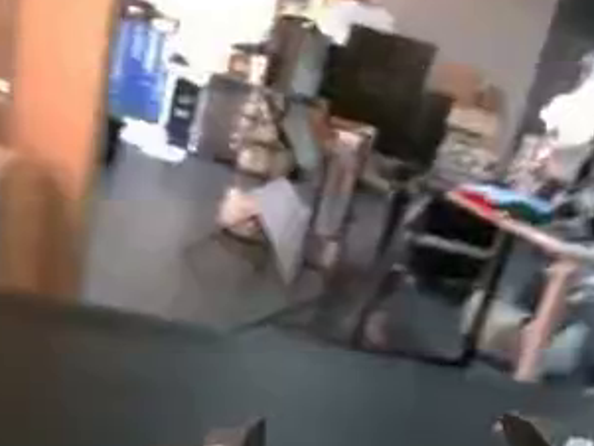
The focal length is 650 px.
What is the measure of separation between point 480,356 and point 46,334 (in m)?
2.775

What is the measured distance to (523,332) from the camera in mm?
2876

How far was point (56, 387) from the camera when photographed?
44.8 cm

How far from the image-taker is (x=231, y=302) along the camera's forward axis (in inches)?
116.42

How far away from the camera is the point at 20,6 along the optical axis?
3.691ft

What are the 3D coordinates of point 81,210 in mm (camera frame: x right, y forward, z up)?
(-320, 1014, 17)

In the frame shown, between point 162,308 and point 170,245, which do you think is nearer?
point 162,308

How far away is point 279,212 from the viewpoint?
3437mm

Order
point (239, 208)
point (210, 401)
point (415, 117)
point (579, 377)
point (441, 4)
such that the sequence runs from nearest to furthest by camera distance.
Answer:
point (210, 401)
point (415, 117)
point (579, 377)
point (239, 208)
point (441, 4)

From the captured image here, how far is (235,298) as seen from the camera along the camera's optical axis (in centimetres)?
301.9

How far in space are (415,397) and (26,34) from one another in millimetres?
889

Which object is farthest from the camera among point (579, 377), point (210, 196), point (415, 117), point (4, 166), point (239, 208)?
point (210, 196)

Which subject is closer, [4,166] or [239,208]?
[4,166]

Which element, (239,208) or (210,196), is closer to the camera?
(239,208)

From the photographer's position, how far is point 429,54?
2252mm

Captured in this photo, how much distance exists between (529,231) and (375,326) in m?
1.346

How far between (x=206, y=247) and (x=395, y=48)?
1.828 m

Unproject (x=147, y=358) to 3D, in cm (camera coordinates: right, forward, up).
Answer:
(-11.7, 51.7, -10.7)

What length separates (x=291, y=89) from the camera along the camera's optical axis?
3.134 meters

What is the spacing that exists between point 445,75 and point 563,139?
4.557 metres

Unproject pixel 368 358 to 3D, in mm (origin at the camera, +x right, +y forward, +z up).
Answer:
(69, 616, -130)

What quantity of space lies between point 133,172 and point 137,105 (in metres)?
2.432

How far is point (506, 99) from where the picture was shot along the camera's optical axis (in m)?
7.324
